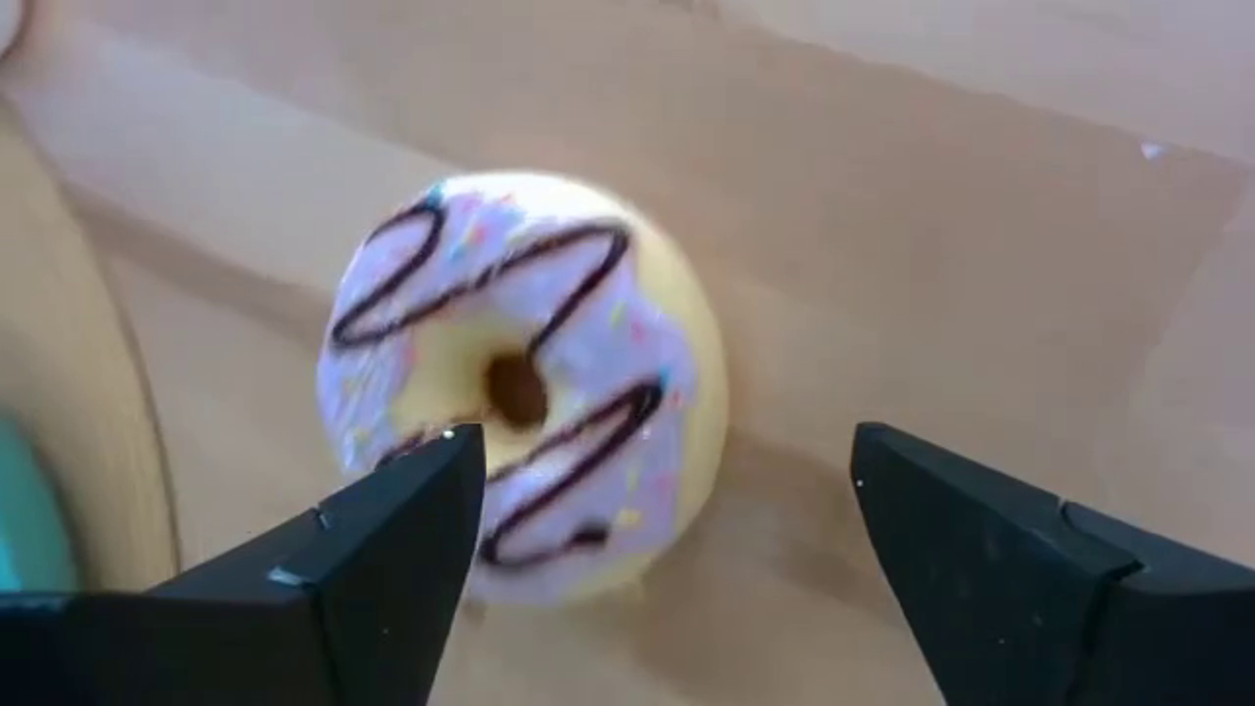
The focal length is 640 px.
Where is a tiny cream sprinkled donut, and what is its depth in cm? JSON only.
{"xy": [524, 320], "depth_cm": 11.0}
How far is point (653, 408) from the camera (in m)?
0.10
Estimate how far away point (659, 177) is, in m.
0.12
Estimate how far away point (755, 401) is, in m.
0.12
